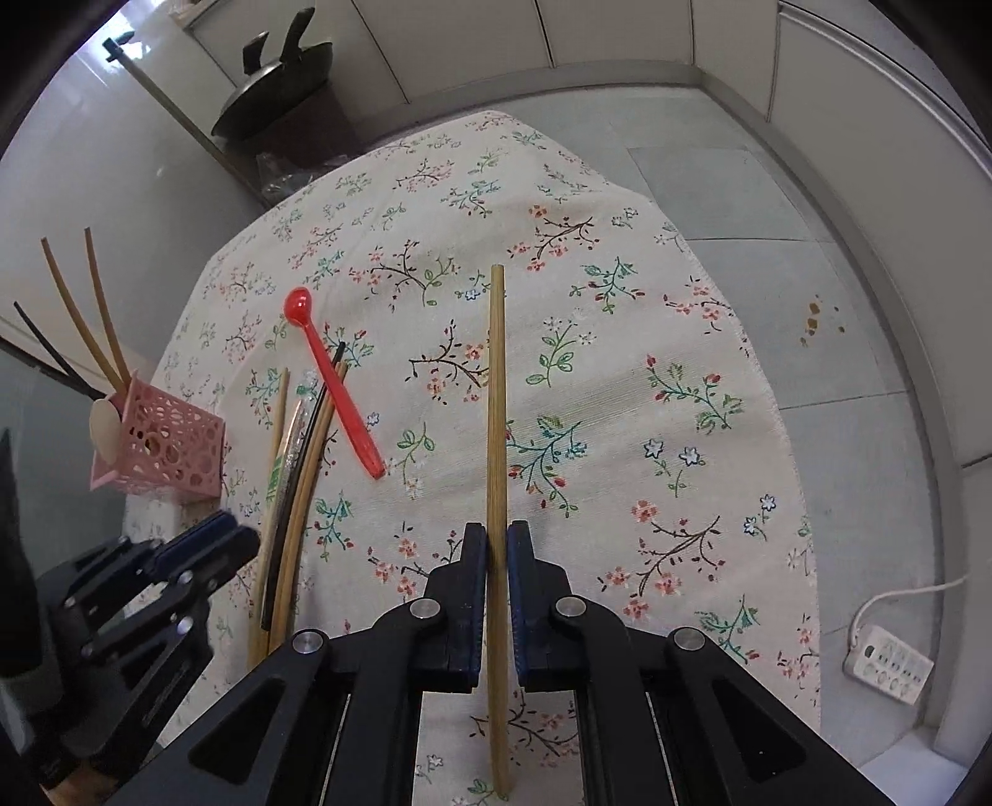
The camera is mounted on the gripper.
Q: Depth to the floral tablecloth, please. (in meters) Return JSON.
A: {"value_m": 0.169}
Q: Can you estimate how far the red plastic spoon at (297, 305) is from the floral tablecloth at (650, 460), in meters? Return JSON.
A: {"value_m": 0.265}
